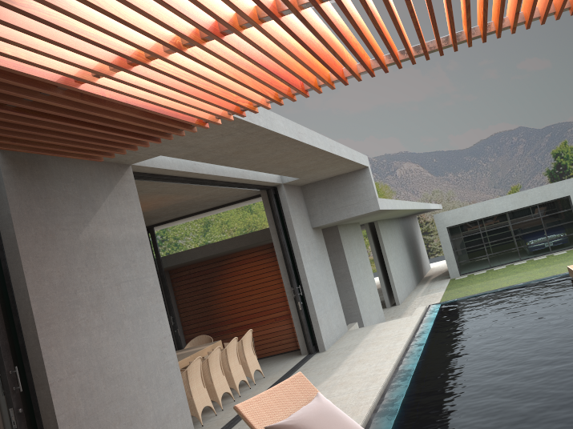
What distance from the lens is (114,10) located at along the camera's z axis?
3.11 meters

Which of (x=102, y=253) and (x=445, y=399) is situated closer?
(x=102, y=253)

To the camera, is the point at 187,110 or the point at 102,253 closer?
the point at 187,110

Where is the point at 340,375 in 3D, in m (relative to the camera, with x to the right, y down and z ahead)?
(0.81, 2.37, 10.49)

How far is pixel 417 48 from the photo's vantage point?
5.36m

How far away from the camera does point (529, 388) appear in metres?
7.03

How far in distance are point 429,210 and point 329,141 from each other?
2163cm

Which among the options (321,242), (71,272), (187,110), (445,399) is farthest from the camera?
(321,242)

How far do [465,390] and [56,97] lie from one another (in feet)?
17.9

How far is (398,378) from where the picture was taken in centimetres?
924

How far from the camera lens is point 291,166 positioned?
11396 mm

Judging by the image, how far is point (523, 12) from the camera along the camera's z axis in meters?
5.12

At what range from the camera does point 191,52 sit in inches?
155

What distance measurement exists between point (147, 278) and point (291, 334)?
11154 mm

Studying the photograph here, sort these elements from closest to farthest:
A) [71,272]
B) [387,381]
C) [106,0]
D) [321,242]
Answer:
1. [106,0]
2. [71,272]
3. [387,381]
4. [321,242]

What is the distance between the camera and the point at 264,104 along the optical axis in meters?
5.63

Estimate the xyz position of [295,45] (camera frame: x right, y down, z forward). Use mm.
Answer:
(57, -1087, 4503)

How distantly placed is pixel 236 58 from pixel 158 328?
3834 millimetres

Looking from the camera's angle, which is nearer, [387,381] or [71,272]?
[71,272]

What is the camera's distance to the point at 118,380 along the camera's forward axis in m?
6.44

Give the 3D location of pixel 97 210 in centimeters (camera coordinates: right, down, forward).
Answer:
(-180, -5, 684)

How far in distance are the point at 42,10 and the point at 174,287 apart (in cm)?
1644

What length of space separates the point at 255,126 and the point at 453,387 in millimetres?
3655
